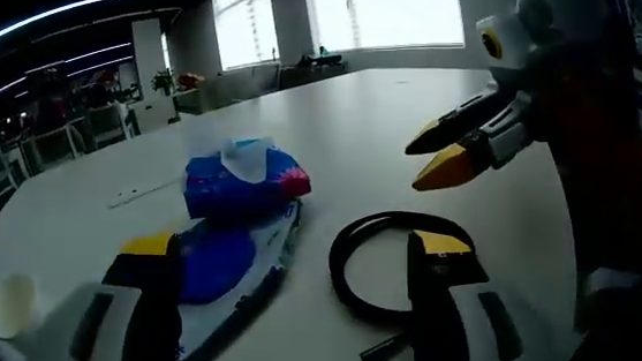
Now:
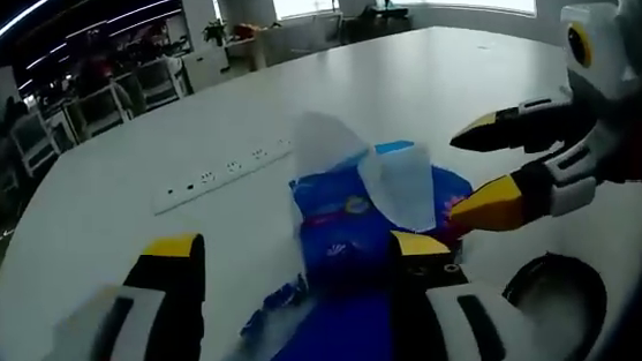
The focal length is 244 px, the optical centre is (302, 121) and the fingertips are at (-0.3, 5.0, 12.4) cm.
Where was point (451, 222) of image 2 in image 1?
[290, 178]
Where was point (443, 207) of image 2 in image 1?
[281, 170]
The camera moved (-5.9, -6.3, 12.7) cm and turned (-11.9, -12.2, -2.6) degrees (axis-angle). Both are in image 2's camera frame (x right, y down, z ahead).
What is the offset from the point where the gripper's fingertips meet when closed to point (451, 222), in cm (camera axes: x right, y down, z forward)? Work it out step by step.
Match in image 1: (290, 178)
Lens distortion: too large to triangulate
Depth ≈ 13.2 cm
Right of the camera ≈ 10.0 cm
Down from the camera ≈ 6.7 cm
From the fingertips = (right, down, depth) - fingertips = (10.0, 6.7, 13.2) - (-0.3, 5.0, 12.4) = (10.3, 1.7, 0.8) cm
If I closed now, would that point be between the fingertips? no
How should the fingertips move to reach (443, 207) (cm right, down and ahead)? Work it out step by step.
Match in image 1: (281, 170)
Lens distortion: too large to triangulate
Depth ≈ 13.9 cm
Right of the camera ≈ 9.6 cm
Down from the camera ≈ 5.8 cm
From the fingertips = (right, down, depth) - fingertips = (9.6, 5.8, 13.9) - (-0.3, 5.0, 12.4) = (9.9, 0.8, 1.5) cm
If I closed now, would that point be between the fingertips? no
